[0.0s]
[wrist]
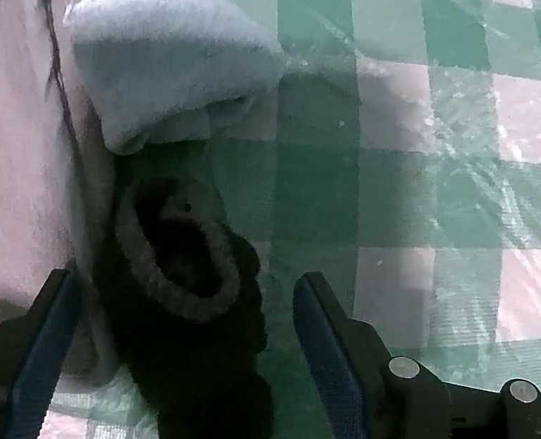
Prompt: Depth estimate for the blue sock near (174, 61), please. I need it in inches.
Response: 4.0 inches

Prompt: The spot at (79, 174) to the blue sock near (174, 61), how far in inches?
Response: 1.7 inches

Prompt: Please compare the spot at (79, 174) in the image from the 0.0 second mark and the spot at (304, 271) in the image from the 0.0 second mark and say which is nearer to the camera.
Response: The spot at (79, 174) in the image from the 0.0 second mark

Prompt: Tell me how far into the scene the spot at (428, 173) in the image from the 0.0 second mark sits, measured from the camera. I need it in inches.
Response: 5.9 inches

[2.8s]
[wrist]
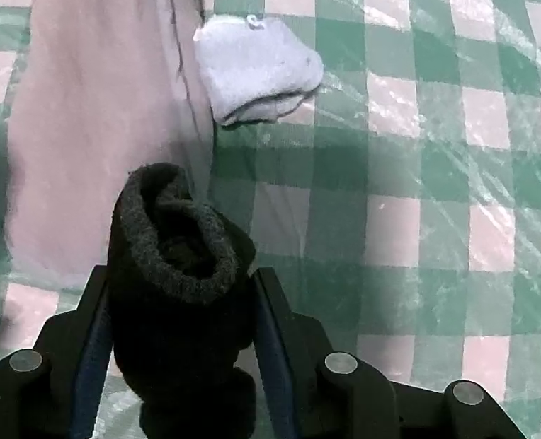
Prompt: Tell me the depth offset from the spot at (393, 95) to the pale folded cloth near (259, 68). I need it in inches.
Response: -1.9 inches

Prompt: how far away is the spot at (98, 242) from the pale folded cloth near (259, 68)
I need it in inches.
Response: 4.1 inches

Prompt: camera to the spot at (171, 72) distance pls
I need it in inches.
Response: 7.5 inches

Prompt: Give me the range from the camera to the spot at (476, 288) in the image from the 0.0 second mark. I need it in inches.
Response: 5.8 inches

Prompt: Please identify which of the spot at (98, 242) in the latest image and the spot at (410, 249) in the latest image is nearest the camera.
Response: The spot at (98, 242) in the latest image

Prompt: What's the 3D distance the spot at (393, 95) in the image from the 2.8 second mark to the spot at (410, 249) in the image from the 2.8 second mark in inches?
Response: 3.3 inches

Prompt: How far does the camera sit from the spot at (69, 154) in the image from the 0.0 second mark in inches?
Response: 4.5 inches

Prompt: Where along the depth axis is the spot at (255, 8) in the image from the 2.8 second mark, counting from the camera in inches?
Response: 9.1 inches

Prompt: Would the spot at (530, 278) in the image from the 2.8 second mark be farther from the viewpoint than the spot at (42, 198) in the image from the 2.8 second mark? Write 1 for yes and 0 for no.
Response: 1

